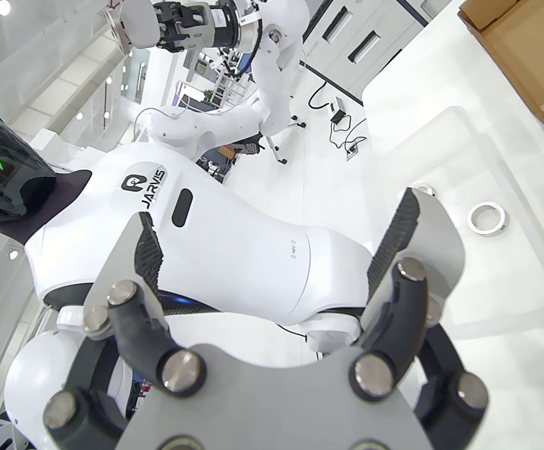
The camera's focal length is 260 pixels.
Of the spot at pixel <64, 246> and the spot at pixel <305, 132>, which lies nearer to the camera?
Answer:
I'd say the spot at pixel <64, 246>.
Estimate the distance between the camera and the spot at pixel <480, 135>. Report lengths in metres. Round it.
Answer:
The spot at pixel <480, 135> sits about 0.39 m away.
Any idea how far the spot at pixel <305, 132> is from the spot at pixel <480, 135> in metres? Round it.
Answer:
It's about 2.41 m.
